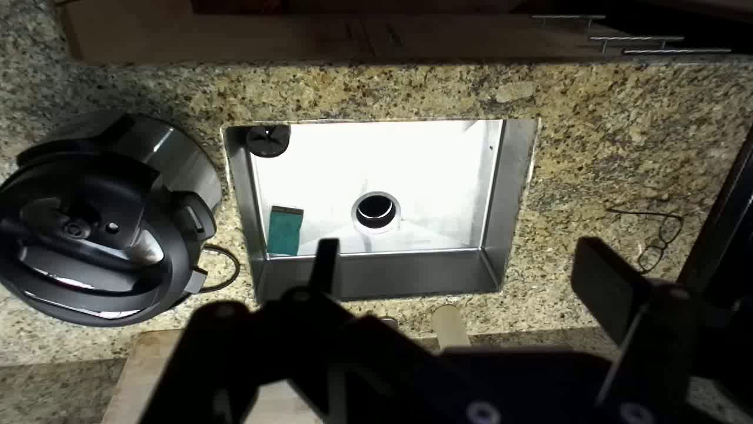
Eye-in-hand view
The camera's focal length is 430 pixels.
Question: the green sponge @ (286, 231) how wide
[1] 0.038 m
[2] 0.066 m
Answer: [2]

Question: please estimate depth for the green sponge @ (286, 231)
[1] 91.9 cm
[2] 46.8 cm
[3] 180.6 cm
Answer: [1]

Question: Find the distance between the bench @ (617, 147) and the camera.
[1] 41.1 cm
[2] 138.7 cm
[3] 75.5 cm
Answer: [3]

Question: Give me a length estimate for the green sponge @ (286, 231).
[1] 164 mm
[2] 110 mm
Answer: [2]

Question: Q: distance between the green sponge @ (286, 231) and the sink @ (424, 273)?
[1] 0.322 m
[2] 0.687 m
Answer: [1]

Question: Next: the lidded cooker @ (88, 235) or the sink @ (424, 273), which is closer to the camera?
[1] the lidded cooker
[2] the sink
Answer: [1]

